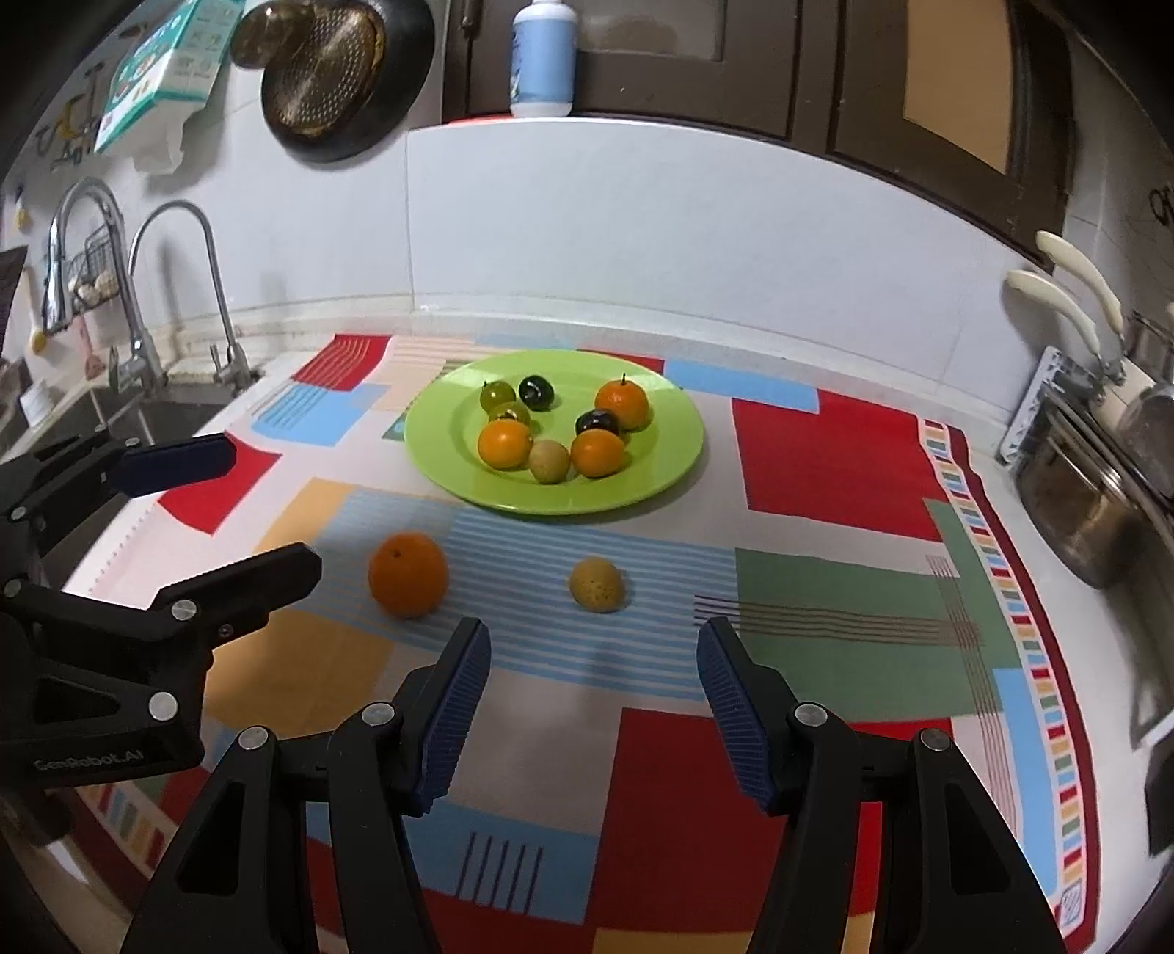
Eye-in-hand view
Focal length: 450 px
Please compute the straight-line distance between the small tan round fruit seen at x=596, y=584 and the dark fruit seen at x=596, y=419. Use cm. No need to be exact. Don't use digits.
Thirteen centimetres.

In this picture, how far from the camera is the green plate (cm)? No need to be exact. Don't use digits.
Thirty-three centimetres.

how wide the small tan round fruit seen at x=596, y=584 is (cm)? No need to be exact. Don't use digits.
Three centimetres.

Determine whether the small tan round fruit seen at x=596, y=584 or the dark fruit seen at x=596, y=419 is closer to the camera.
The small tan round fruit.

